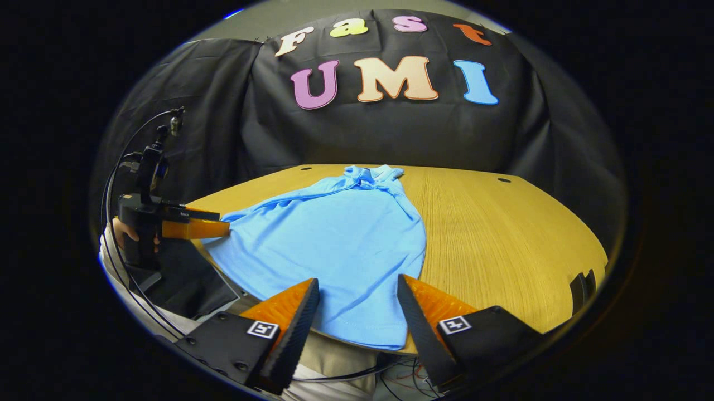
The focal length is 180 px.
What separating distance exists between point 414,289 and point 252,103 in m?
1.245

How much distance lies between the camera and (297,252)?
20.3 centimetres

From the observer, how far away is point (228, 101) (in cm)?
62.6

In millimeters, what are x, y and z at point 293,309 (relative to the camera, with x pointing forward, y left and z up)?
(90, 41, -75)

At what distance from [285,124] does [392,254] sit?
0.954 metres

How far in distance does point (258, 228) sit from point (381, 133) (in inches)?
26.82

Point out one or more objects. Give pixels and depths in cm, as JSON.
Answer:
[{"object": "grained table", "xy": [502, 234], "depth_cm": 19.7}]

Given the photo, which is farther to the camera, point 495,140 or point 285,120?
point 285,120

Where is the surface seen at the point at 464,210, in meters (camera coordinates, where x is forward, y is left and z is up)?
(0.285, -0.195, -0.011)

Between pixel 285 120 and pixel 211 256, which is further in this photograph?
pixel 285 120

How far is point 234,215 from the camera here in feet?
0.936

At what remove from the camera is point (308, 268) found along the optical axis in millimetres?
177

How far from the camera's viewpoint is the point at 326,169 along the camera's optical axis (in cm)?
75.2

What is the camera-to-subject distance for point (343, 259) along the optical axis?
0.192 meters

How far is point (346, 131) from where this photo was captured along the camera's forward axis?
2.529 feet

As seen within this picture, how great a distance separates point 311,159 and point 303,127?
0.648 ft

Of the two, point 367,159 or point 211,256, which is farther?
point 367,159

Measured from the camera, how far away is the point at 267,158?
3.019 feet
